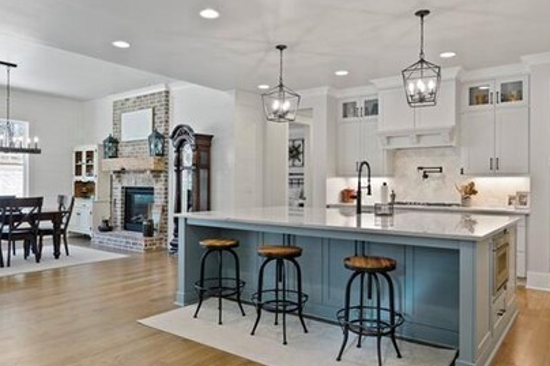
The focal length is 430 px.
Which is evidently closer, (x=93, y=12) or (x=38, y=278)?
(x=93, y=12)

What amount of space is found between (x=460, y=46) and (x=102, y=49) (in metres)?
4.04

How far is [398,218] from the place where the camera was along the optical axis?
149 inches

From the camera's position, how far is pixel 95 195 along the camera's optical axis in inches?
351

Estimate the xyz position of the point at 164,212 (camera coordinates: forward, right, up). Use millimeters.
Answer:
(7994, -2045, -547)

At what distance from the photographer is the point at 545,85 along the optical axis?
5.14 metres

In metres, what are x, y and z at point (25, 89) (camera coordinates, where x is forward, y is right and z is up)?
(8.60, -4.97, 1.87)

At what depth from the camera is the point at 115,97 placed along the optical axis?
908 cm

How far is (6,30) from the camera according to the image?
4286 mm

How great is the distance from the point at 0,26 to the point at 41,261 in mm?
3641

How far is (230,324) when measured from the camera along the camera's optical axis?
148 inches

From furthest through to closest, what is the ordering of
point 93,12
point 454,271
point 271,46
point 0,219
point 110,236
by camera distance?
point 110,236, point 0,219, point 271,46, point 93,12, point 454,271

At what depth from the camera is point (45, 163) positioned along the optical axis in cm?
930

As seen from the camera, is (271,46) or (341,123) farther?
(341,123)

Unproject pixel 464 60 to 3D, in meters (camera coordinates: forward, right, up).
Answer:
(5.31, 2.34, 1.52)

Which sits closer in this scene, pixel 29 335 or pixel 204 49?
pixel 29 335

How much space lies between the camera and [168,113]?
26.7 ft

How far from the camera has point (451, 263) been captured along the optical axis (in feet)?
10.5

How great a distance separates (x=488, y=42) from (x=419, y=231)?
2856 mm

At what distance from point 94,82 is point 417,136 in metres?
5.69

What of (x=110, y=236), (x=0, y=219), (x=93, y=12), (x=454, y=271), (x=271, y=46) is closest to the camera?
(x=454, y=271)

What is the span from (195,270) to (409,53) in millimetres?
3448

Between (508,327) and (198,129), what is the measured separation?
5.67 metres
